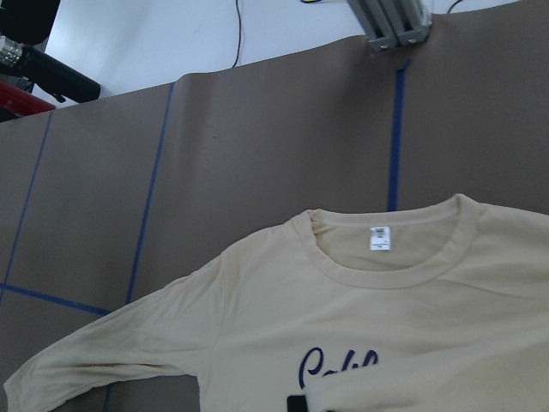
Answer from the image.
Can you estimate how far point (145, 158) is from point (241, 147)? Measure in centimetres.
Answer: ~21.5 cm
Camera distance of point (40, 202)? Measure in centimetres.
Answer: It's roughly 84.5 cm from the lens.
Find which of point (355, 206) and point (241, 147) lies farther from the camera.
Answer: Point (241, 147) is further away.
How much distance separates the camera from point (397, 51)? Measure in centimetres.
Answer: The camera is 48.0 cm from point (397, 51).
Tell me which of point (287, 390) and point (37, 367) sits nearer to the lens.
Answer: I'd say point (287, 390).
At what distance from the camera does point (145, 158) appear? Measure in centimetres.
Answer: 69.7 cm from the camera.
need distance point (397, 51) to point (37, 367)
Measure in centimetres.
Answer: They're about 71.1 cm apart.
